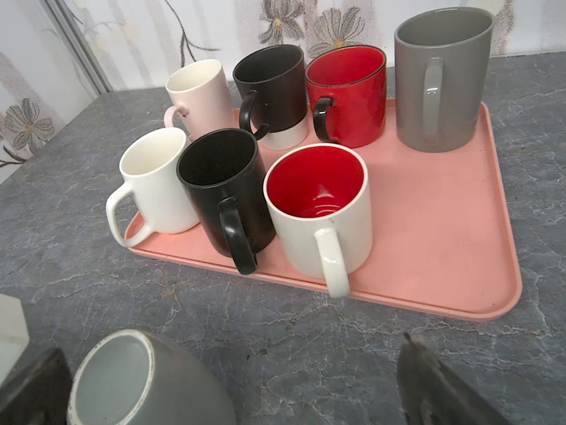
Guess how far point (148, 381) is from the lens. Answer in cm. about 17.6 centimeters
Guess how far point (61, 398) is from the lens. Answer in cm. about 8.8 centimeters
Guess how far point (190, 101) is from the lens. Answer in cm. about 40.3 centimeters
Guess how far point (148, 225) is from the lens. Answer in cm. about 37.4 centimeters
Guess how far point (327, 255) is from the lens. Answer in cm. about 24.9 centimeters
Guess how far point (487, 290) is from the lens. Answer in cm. about 28.1 centimeters
